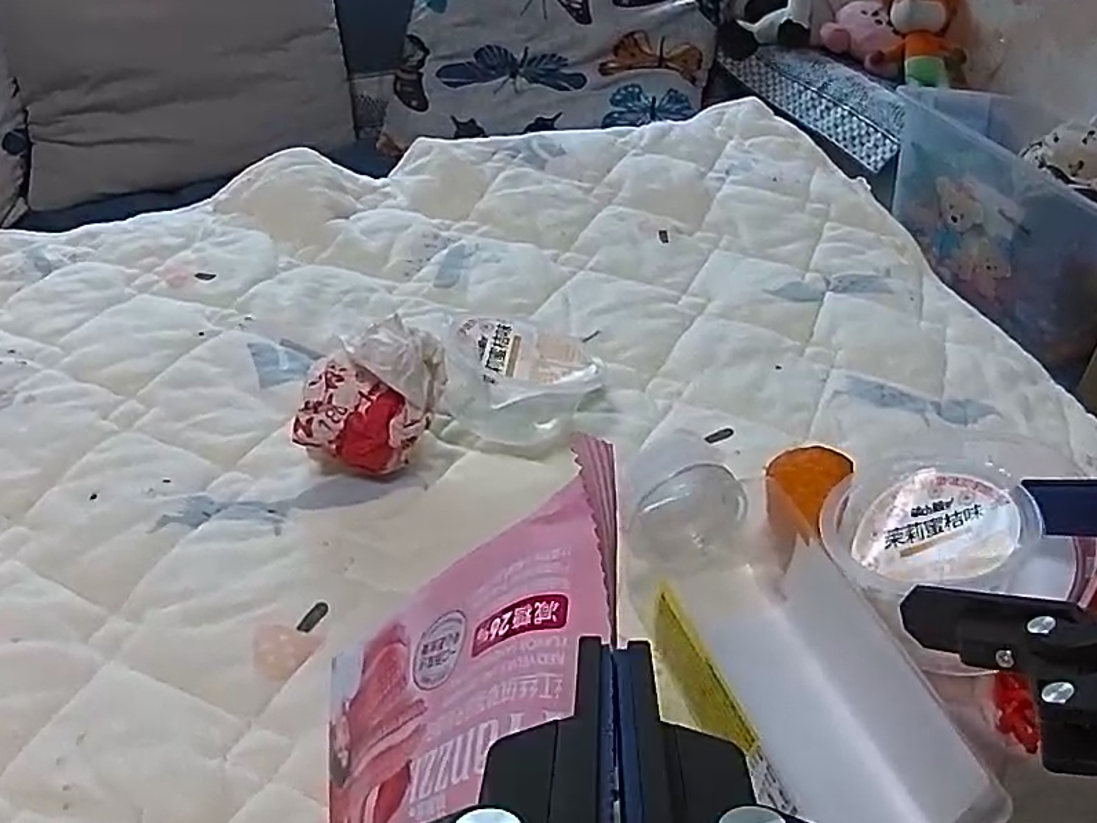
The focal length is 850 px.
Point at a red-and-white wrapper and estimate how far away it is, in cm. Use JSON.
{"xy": [368, 400], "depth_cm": 29.6}
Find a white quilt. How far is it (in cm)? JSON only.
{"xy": [8, 791], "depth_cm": 20.0}
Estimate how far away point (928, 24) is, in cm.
130.6
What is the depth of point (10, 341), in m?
0.365
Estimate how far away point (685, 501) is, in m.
0.298
